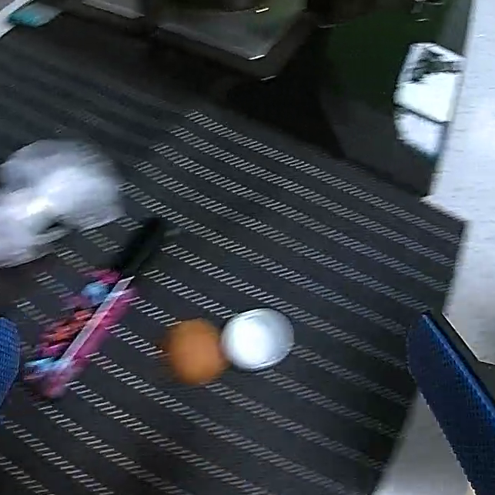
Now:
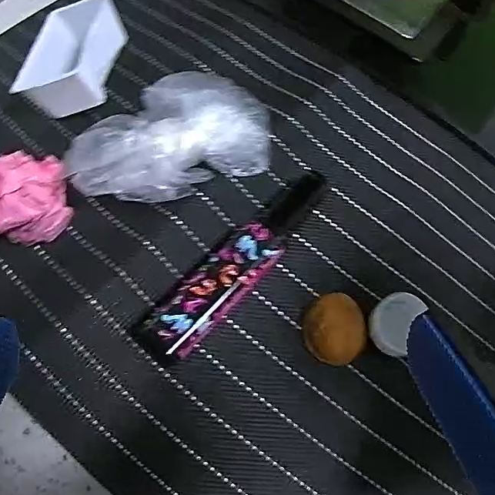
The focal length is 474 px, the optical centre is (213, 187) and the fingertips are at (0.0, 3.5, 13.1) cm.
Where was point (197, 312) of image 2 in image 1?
[60, 355]
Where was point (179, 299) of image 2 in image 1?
[44, 345]
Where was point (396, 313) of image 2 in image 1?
[249, 330]
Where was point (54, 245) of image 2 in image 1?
out of view
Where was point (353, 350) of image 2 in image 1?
[212, 369]
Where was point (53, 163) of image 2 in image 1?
out of view
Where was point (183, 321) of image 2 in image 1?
[50, 364]
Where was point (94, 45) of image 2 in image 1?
out of view
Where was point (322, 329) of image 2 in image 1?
[182, 354]
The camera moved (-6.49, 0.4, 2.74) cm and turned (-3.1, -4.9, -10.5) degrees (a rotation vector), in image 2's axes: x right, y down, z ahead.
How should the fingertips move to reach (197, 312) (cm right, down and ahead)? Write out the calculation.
Match in image 1: (60, 355)
Lens distortion: too large to triangulate
Depth ≈ 20.4 cm
Right of the camera = (x − centre x) × depth ÷ focal length = (197 − 213) × 20.4 ÷ 474 = -0.7 cm
Down from the camera = (y − centre y) × depth ÷ focal length = (312 − 187) × 20.4 ÷ 474 = 5.4 cm
From the fingertips = (right, down, depth) − fingertips = (-0.7, 5.4, 20.4) − (0.0, 3.5, 13.1) = (-0.7, 1.9, 7.3) cm
Between the fingers? no
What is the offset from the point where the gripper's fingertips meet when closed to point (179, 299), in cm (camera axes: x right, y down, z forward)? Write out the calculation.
Match in image 1: (44, 345)
Lens distortion: too large to triangulate
Depth ≈ 20.7 cm
Right of the camera = (x − centre x) × depth ÷ focal length = (179 − 213) × 20.7 ÷ 474 = -1.5 cm
Down from the camera = (y − centre y) × depth ÷ focal length = (299 − 187) × 20.7 ÷ 474 = 4.9 cm
From the fingertips = (right, down, depth) − fingertips = (-1.5, 4.9, 20.7) − (0.0, 3.5, 13.1) = (-1.5, 1.4, 7.6) cm
Between the fingers? no
